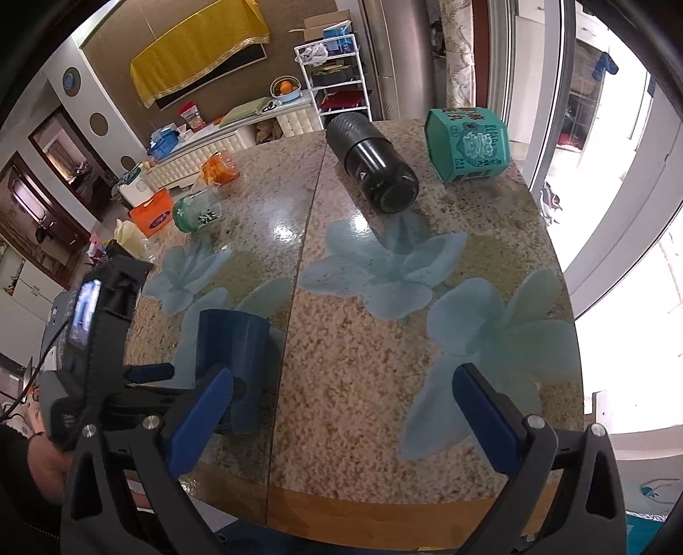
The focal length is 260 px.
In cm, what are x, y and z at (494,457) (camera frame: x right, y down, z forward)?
(5.2, 5.8, 6.6)

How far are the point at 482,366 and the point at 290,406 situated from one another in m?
0.19

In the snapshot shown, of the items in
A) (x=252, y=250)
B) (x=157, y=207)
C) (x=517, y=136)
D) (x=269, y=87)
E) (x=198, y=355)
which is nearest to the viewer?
(x=198, y=355)

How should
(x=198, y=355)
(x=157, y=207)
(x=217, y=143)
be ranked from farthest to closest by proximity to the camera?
(x=217, y=143) → (x=157, y=207) → (x=198, y=355)

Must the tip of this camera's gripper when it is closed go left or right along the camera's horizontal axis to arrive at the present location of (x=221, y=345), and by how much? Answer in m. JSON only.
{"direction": "left", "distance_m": 0.110}

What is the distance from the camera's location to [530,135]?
1.12 meters

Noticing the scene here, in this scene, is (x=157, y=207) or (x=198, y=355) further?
(x=157, y=207)

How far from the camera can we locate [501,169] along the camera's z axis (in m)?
0.28

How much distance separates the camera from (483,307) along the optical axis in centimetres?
24.1

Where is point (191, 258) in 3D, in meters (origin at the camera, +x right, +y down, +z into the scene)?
(-0.249, -0.053, 0.374)

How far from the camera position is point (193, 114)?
1508 millimetres

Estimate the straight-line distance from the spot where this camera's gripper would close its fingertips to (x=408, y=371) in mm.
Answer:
124

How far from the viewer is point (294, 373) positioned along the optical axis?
9.99 inches

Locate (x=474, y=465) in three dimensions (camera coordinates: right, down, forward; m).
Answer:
(0.116, 0.156, 0.175)

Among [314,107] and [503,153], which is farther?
[314,107]

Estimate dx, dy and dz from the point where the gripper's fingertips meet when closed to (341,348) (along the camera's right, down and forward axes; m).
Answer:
(-0.004, 0.021, 0.127)

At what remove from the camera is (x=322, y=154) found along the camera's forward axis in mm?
418

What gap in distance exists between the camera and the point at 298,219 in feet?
1.15

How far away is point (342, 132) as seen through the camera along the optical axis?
1.045 ft

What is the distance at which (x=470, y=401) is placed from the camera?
0.09m

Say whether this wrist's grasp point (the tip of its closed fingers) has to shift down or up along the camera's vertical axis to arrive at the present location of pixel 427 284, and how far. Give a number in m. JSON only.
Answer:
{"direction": "up", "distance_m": 0.043}

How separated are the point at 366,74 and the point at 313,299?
1482 mm

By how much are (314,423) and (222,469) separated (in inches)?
5.07

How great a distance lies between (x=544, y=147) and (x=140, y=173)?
2.99 m

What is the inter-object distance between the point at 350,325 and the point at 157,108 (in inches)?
100.50

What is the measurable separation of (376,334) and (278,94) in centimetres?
180.0

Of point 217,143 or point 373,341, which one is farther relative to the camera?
point 217,143
